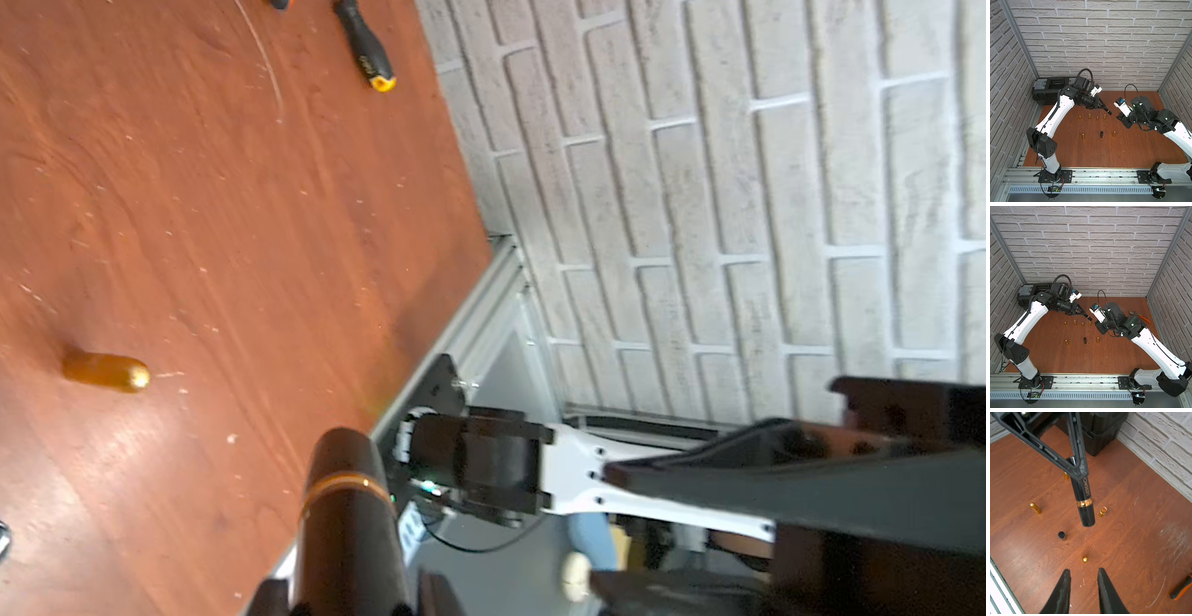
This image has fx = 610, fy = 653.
Range to the spot at pixel column 799, row 304? Measure in inches. Answer: 28.7 in.
Which one is less deep in the scene, the spot at pixel column 810, row 164 or the screwdriver at column 354, row 13? Answer: The screwdriver at column 354, row 13.
Which has the larger depth value, the spot at pixel column 832, row 164 or the spot at pixel column 920, row 406? Answer: The spot at pixel column 832, row 164.
how far away is the screwdriver at column 354, row 13 from the spot at pixel column 799, row 304
Measure in inches. Answer: 21.3 in.
Which sits in front relative to the camera, the spot at pixel column 425, row 546 or the spot at pixel column 693, row 332? Answer: The spot at pixel column 425, row 546.
What is the direct line distance between the spot at pixel column 425, row 546 and the spot at pixel column 351, row 95? Measure in inches. Answer: 16.6 in.
